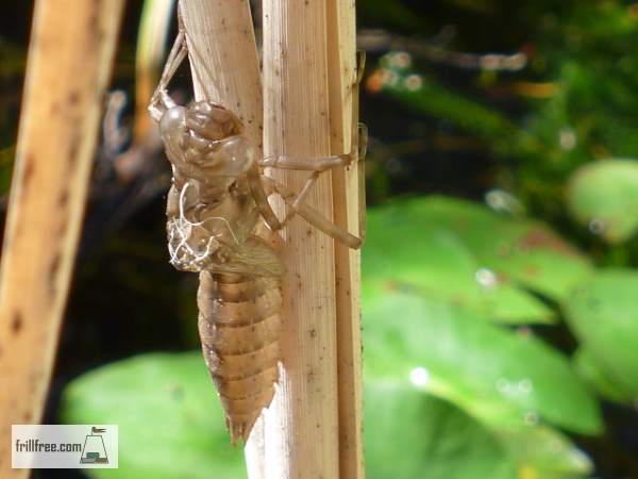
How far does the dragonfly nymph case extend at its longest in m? 0.052
